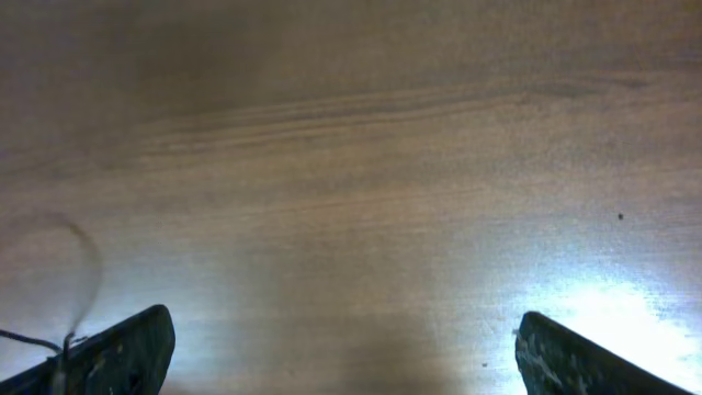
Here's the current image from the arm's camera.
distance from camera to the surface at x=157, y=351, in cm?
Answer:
The camera is 8.7 cm from the surface at x=157, y=351.
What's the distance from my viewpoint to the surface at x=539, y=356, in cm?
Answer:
Estimated at 8.4 cm.
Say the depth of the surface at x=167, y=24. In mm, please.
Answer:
Somewhere near 369 mm.
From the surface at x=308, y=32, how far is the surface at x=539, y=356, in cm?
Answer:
Somewhere around 34.1 cm.
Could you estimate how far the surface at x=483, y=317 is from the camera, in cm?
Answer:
Somewhere near 33.5 cm.
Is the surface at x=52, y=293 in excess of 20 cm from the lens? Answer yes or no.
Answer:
Yes
